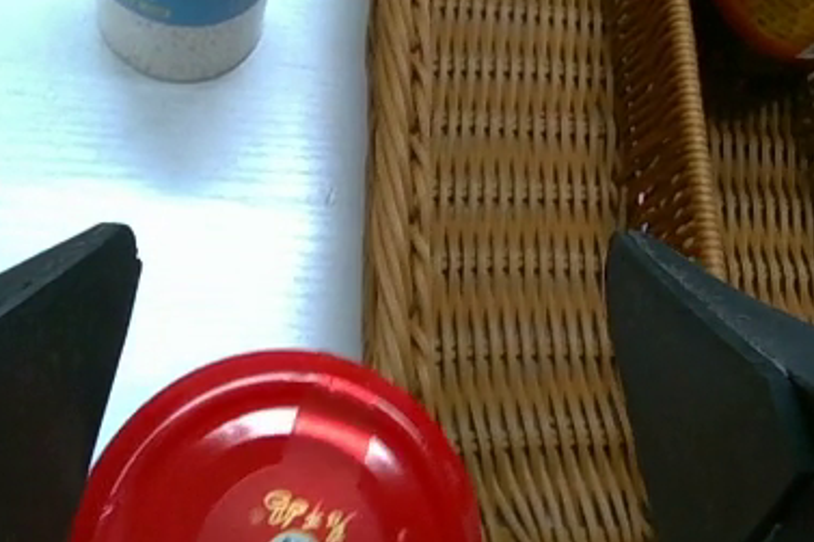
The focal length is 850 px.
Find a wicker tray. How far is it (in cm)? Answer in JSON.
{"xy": [538, 117], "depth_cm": 31.9}
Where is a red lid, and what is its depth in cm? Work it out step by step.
Pixel: (279, 506)
Endpoints: (80, 507), (476, 507)
Apparent size = 476 - 80 = 396 px
Physical size ≈ 6.3 cm
Distance from the camera = focal length * physical size / apparent size = 850 * 6.3 / 396 = 13.5 cm
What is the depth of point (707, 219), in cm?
25.7
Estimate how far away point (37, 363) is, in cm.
11.2
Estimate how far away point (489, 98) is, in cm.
31.9
